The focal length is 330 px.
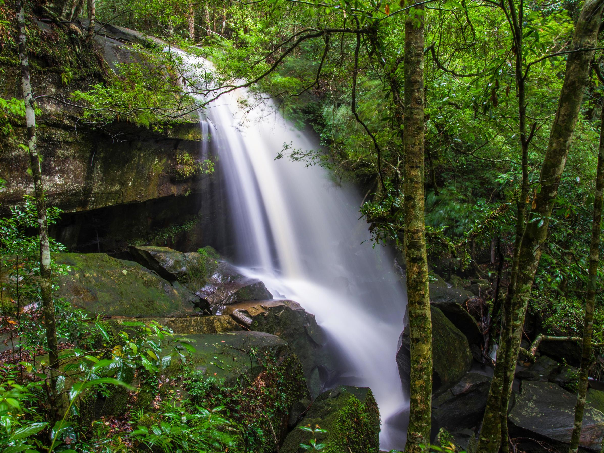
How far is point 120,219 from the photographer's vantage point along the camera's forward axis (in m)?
9.66

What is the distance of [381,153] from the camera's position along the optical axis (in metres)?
7.26

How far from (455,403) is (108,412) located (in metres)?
5.86

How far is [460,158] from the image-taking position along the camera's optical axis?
834cm

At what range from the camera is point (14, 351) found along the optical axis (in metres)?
3.27

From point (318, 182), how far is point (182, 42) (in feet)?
26.3

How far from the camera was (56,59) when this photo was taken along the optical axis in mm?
6543

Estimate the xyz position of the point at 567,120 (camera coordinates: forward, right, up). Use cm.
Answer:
(278, 210, 84)

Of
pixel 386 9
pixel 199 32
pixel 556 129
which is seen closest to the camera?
pixel 556 129

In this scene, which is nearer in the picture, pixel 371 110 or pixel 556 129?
pixel 556 129

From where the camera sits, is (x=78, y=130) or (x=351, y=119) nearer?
(x=78, y=130)

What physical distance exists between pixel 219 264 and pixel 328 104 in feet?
22.3

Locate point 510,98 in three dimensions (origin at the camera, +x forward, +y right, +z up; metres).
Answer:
(4.07, 2.44, 1.52)

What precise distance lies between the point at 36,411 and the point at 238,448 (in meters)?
2.19

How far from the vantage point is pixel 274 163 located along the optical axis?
40.8 ft

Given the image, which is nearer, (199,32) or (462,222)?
(462,222)

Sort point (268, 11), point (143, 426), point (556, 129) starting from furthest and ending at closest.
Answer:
point (268, 11), point (556, 129), point (143, 426)

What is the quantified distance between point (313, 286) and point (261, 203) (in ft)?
11.5

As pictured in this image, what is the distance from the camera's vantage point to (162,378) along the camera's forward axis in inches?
155

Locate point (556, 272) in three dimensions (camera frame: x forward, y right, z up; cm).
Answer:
(611, 438, -80)

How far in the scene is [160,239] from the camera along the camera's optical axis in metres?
10.8

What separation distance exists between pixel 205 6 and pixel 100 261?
17.3 ft

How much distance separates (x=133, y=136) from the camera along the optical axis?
326 inches
